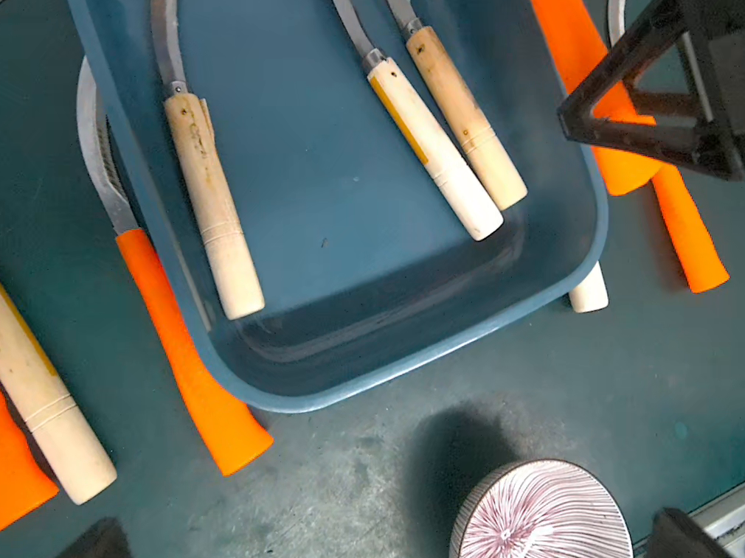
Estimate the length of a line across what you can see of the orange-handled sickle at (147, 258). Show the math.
Physical span ~ 22.0 cm
Opposite edges: (76, 112), (248, 463)
Span in the image = sqrt((248 - 76)**2 + (463 - 112)**2) = 391 px
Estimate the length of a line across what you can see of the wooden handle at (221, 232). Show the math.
Physical span ~ 12.8 cm
Opposite edges: (180, 93), (246, 314)
Span in the image = sqrt((246 - 180)**2 + (314 - 93)**2) = 231 px
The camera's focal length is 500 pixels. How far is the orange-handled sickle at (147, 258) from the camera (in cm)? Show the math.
Depth = focal length * physical span / span in the image = 500 * 22.0 / 391 = 28.1 cm
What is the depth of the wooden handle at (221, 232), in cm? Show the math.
Depth = focal length * physical span / span in the image = 500 * 12.8 / 231 = 27.7 cm
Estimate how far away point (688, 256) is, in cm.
37.6
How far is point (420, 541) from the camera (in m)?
0.323
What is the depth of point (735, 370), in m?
0.398
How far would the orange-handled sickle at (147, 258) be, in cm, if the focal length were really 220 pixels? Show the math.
Depth = focal length * physical span / span in the image = 220 * 22.0 / 391 = 12.4 cm
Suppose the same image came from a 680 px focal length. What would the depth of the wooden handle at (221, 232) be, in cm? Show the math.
Depth = focal length * physical span / span in the image = 680 * 12.8 / 231 = 37.7 cm
